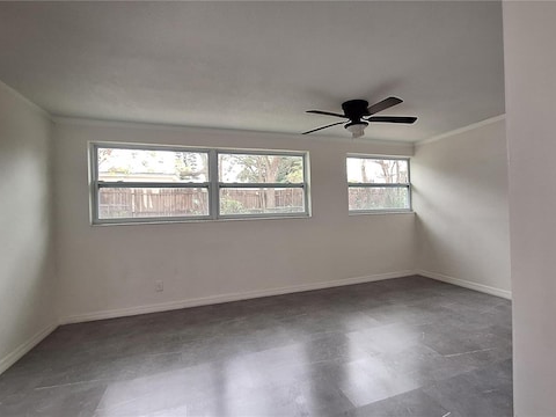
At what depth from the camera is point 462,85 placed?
256cm

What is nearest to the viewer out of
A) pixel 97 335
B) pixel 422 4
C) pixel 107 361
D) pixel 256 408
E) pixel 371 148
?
pixel 422 4

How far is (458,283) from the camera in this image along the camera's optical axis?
13.8 ft

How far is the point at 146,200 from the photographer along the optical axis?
12.9ft

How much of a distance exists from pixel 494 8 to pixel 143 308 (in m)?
4.28

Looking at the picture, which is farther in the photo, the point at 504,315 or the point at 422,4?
the point at 504,315

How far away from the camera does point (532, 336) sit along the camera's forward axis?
0.57 meters

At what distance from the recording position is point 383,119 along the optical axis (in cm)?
295

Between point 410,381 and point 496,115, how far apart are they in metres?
3.31

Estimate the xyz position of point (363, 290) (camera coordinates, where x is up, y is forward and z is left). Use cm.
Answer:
(-119, 426, -126)

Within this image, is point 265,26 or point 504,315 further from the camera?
point 504,315

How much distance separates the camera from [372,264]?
4755mm

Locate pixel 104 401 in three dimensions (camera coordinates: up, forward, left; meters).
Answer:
(-1.25, 2.09, 1.10)

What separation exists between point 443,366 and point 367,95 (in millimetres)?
2408

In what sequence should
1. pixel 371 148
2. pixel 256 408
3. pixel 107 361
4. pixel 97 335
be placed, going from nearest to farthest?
pixel 256 408 < pixel 107 361 < pixel 97 335 < pixel 371 148

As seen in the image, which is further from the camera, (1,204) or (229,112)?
(229,112)

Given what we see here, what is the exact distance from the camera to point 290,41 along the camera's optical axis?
1959 mm

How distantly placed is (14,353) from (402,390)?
309 cm

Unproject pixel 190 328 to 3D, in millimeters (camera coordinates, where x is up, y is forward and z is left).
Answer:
(-1239, 3230, 877)

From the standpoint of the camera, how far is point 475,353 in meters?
2.26

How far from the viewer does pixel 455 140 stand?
13.7 ft

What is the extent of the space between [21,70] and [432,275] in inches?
213

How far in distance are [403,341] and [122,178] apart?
361 cm
